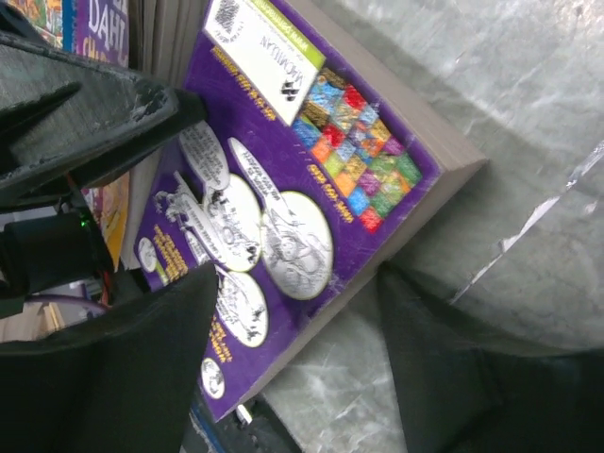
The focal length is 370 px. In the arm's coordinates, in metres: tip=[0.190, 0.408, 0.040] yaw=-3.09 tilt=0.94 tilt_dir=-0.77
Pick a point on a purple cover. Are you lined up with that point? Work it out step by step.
Purple cover: pixel (300, 174)
Spot straight below the gripper: (296, 270)
Offset right in the image: about 0.005 m
Offset up in the image: about 0.039 m
Image right, in the arm's axes = (cos(yaw), sin(yaw)) = (cos(-3.09), sin(-3.09)) = (-0.999, -0.052)
Image up, in the arm's axes = (-sin(yaw), cos(yaw)) = (0.052, -0.999)
Move = offset right * image right + offset up * image up = 0.005 * (-0.999, -0.052) + 0.039 * (0.052, -0.999) = (-0.003, -0.039) m
Goal = tip + move = (0.190, 0.408) + (-0.003, -0.039) = (0.187, 0.369) m
Length of the move = sqrt((-0.003)^2 + (-0.039)^2) = 0.039 m
Lined up (within 0.02 m)? 0.039 >= 0.02, so no
